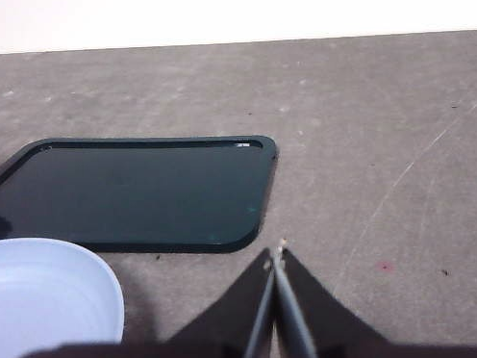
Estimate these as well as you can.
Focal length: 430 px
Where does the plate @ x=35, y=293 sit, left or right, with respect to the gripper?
Left, as far as I can tell.

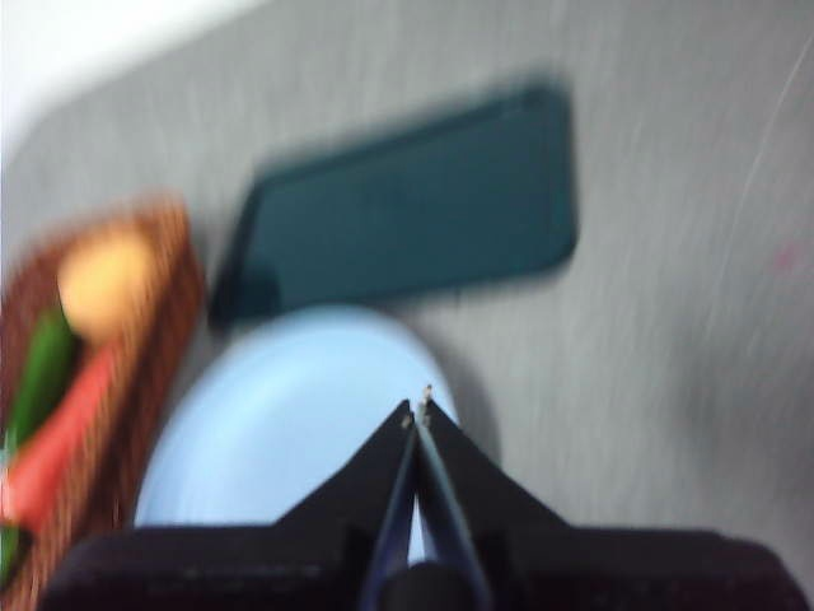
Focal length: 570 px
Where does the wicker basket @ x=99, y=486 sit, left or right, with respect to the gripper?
Left, as far as I can tell.

